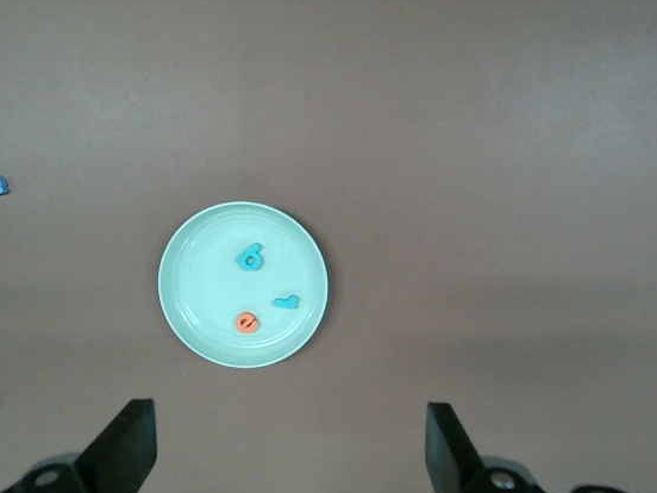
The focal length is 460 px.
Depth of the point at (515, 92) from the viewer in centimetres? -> around 52 centimetres
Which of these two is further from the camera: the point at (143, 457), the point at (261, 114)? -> the point at (261, 114)
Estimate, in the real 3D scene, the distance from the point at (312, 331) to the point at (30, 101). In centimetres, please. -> around 43 centimetres
